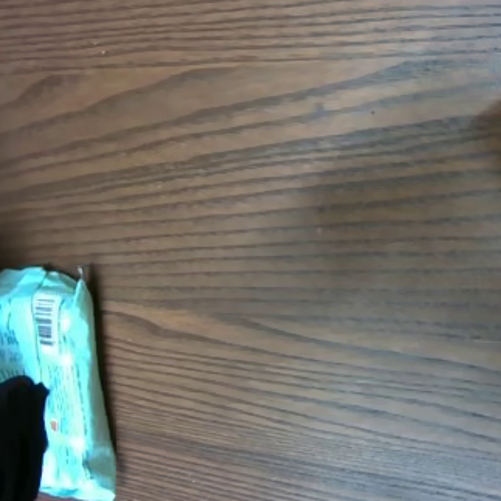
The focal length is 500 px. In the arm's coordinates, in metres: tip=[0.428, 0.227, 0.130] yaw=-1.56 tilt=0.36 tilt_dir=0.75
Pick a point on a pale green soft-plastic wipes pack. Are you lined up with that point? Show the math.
Pale green soft-plastic wipes pack: at (27, 306)
Where the gripper would land: (387, 253)
Error right in the picture: about -0.178 m
Error up in the picture: about -0.034 m
Picture right, in the arm's axes = (cos(yaw), sin(yaw)) = (cos(-1.56), sin(-1.56)) = (0.011, -1.000)
Picture up, in the arm's axes = (-sin(yaw), cos(yaw)) = (1.000, 0.011)
Move = error right * picture right + error up * picture up = -0.178 * (0.011, -1.000) + (-0.034) * (1.000, 0.011) = (-0.036, 0.178) m
New position = tip + move = (0.428, 0.227) + (-0.036, 0.178) = (0.392, 0.405) m
Length of the move = sqrt((-0.036)^2 + 0.178^2) = 0.182 m
Lined up (within 0.02 m)? 0.182 >= 0.02, so no
